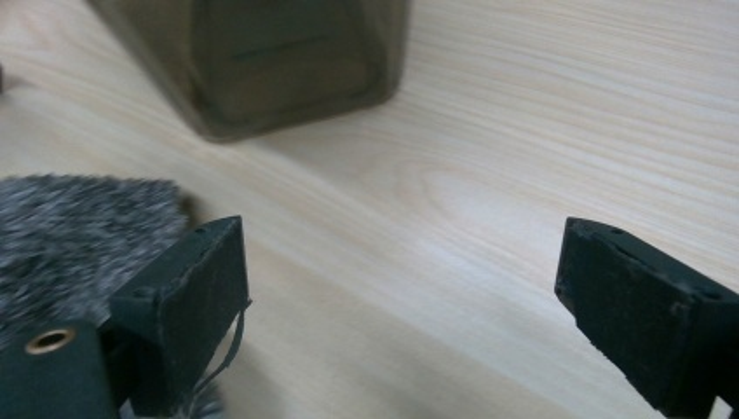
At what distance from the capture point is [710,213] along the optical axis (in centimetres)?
16.5

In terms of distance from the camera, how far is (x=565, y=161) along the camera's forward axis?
187 mm

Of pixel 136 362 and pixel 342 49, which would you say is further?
pixel 342 49

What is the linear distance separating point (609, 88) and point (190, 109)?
0.734ft

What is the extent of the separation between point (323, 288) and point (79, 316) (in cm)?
8.7

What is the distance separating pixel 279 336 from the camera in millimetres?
149

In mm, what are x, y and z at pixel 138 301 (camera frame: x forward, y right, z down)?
(61, -37, 15)

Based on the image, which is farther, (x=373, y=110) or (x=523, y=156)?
(x=373, y=110)

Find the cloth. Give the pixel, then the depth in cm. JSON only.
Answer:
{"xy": [74, 240], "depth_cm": 13.9}

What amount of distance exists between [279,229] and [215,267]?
9.6 centimetres

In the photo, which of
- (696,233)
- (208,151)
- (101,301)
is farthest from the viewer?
(208,151)

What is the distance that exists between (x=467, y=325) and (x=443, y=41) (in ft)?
0.60

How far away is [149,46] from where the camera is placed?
0.15 metres

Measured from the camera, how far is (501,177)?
0.604 ft

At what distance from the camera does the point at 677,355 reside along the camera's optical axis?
0.211 feet

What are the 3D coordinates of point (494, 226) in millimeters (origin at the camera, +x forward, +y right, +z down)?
(170, 56, 8)

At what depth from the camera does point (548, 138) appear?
0.641ft

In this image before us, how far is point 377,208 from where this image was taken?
0.587ft
